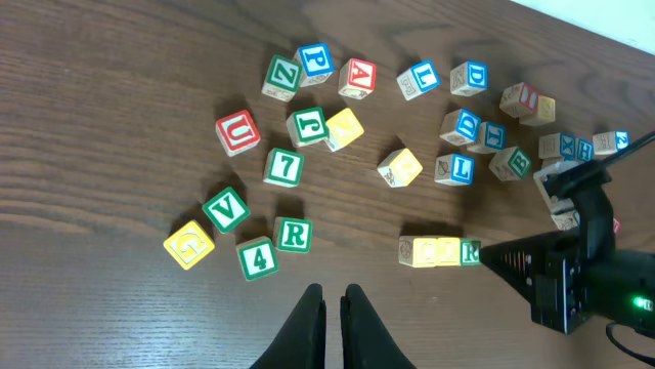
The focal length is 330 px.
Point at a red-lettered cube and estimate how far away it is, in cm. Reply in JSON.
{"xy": [237, 132], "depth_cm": 29.6}
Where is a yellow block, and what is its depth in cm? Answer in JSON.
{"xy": [189, 244], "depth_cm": 27.6}
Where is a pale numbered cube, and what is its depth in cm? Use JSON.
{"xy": [399, 169], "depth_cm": 34.9}
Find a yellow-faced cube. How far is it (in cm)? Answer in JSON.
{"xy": [346, 129], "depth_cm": 33.1}
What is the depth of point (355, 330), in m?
0.066
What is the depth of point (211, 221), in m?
0.312
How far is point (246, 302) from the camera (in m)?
0.317
